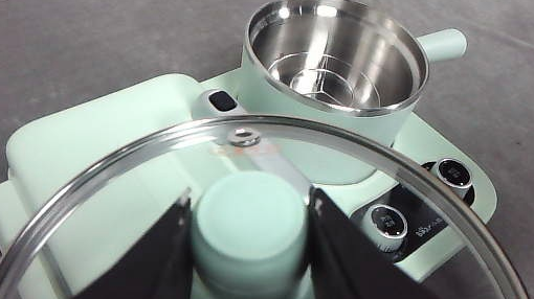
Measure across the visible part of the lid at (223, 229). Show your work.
Actual size ≈ 14.4 cm
Edge pixels: (22, 229), (486, 229)
Size in the image = 486 - 22 = 464 px
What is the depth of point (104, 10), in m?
0.631
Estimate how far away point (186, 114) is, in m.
0.401
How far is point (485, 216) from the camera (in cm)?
40.9
